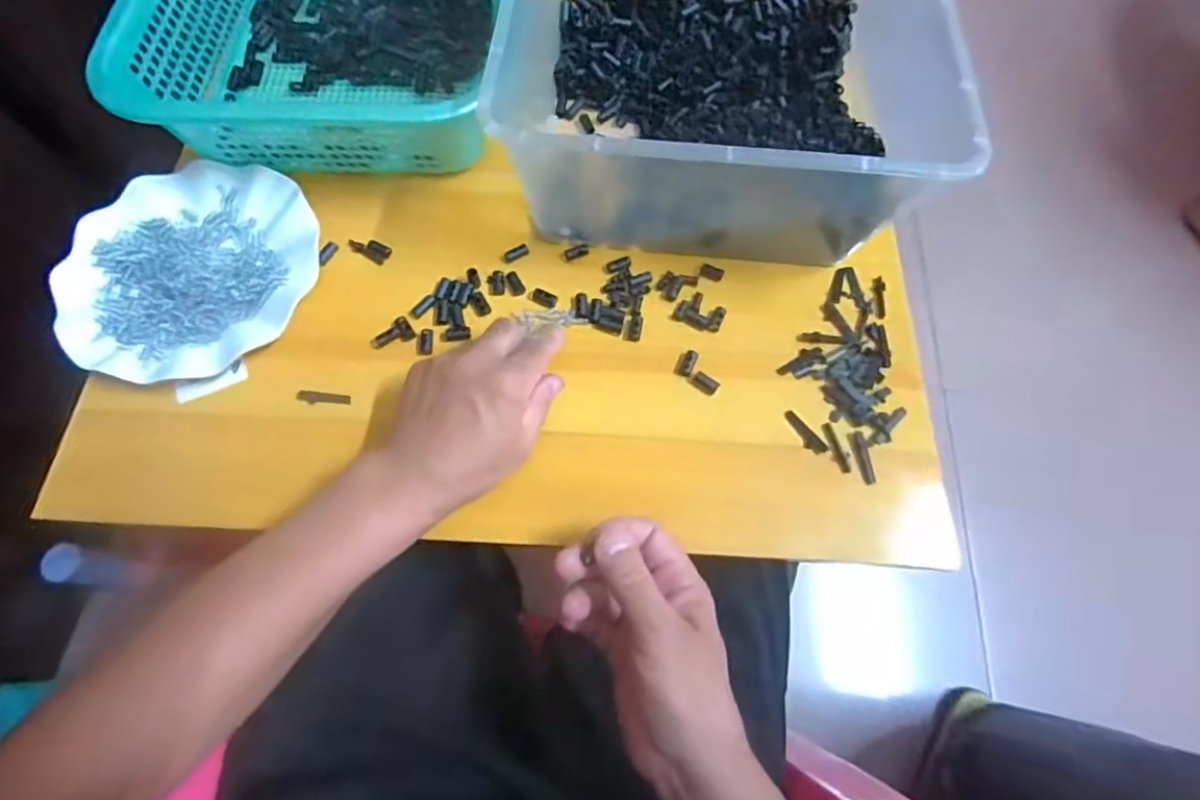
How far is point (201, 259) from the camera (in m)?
0.46
